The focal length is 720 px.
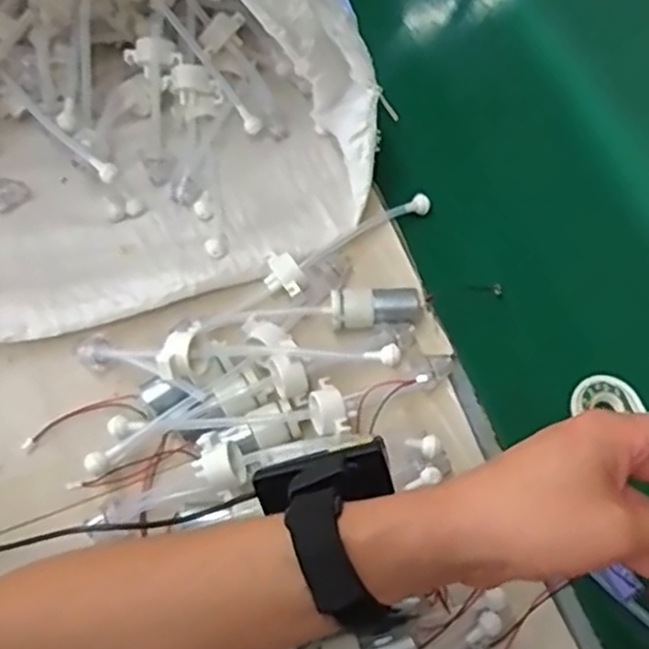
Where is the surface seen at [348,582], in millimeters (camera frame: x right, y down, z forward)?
(11, 111, 303)

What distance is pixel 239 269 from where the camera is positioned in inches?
19.63

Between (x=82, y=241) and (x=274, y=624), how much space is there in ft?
1.05

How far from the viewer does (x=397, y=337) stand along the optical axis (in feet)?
1.50

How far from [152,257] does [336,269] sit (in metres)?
0.13

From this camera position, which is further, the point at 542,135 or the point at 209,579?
the point at 542,135

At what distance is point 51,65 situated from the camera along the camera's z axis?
559 millimetres

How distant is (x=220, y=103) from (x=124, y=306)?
0.18 meters

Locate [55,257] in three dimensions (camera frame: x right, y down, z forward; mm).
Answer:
(-186, -46, 518)

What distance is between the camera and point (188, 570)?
0.33 m

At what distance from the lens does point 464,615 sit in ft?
1.29

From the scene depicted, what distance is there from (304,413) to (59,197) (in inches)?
10.44

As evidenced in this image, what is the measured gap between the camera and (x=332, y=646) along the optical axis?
379 mm

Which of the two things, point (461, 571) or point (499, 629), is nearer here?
point (461, 571)

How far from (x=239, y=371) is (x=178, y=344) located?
4.4 cm

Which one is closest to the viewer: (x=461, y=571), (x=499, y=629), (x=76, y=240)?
(x=461, y=571)

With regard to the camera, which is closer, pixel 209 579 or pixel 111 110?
pixel 209 579

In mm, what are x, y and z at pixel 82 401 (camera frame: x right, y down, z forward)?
(-154, 49, 469)

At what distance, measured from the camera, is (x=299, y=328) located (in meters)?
0.49

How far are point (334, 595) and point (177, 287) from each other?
255 millimetres

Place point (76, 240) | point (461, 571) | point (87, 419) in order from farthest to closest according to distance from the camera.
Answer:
point (76, 240) → point (87, 419) → point (461, 571)

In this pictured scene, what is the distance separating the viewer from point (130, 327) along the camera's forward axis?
0.49 m

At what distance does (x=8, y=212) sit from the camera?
0.55m
